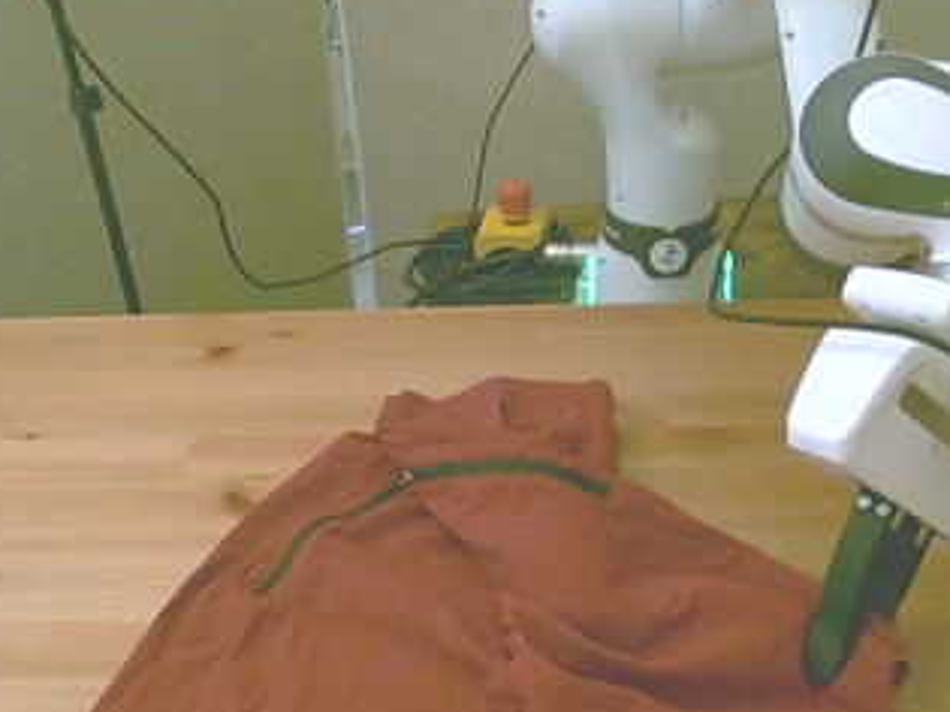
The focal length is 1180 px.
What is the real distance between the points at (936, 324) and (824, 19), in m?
0.269
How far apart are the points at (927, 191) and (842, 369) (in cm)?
11.0
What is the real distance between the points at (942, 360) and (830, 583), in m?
0.131
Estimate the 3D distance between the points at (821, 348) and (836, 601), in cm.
13.6
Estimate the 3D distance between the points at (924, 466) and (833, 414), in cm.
7.6
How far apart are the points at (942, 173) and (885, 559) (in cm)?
19.8
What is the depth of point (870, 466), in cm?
57.2
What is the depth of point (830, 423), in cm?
55.8
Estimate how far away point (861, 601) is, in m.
0.608
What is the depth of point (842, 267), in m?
0.717
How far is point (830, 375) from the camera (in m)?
0.569
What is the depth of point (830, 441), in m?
0.559
